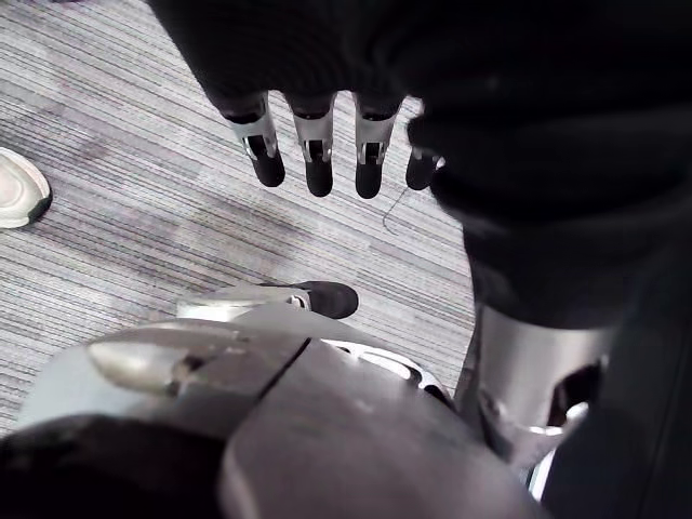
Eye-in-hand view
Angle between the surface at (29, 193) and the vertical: 75°
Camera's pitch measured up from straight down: 13°
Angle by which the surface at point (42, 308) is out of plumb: 90°
